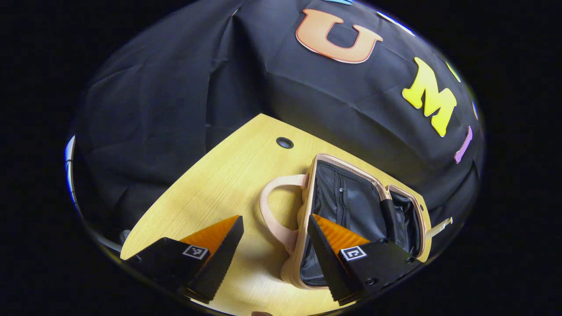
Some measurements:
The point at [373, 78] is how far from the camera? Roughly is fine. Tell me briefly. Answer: Close to 11 inches.
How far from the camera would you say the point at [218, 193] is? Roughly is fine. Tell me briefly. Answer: Close to 7 inches.
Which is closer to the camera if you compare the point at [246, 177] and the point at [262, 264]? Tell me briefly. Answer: The nearer one is the point at [262, 264].
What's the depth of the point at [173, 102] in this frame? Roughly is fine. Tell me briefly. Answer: Maybe 12 inches.
